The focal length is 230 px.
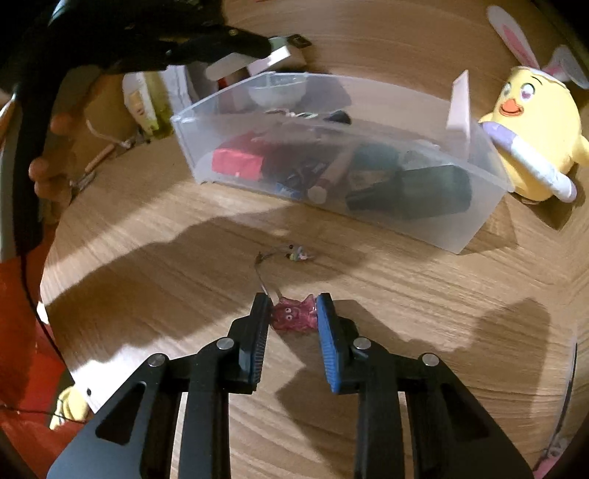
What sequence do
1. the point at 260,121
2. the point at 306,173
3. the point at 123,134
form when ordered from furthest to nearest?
the point at 123,134
the point at 306,173
the point at 260,121

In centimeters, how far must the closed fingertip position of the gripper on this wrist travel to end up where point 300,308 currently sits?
0.5

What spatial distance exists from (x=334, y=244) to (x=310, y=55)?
0.342 m

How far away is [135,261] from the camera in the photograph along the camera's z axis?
0.164 meters

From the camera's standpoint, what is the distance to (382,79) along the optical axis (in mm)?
268

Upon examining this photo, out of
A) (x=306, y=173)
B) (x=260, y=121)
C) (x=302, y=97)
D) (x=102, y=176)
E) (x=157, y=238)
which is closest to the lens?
(x=260, y=121)

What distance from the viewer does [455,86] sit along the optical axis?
153 mm

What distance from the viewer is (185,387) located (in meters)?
0.063

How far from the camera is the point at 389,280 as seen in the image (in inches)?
5.38

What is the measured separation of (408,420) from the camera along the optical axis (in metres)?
0.082

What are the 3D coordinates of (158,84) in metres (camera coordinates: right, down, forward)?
(-0.218, -0.266, 0.258)

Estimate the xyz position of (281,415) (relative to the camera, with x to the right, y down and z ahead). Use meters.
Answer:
(-0.005, 0.088, 0.094)

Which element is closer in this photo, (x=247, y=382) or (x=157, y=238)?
(x=247, y=382)

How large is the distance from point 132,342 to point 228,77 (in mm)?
364

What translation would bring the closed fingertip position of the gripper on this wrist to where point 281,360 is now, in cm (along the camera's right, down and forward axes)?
(-0.6, 2.6, -1.6)

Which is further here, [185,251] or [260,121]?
[185,251]

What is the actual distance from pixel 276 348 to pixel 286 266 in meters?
0.054

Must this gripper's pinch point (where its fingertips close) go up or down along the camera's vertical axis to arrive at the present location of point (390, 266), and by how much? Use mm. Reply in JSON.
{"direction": "up", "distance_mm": 22}

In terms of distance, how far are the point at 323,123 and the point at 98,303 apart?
0.725 ft

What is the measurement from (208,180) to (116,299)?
145 millimetres

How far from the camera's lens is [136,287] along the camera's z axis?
148 millimetres

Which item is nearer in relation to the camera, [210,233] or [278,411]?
[278,411]

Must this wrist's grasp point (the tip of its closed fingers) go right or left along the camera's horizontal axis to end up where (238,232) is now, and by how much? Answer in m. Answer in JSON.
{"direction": "left", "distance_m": 0.041}

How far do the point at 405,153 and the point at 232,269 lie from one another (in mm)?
131

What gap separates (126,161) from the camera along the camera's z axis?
301 mm

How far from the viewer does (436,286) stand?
0.129 metres

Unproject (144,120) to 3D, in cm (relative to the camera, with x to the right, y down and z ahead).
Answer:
(-27.0, -23.2, 31.2)
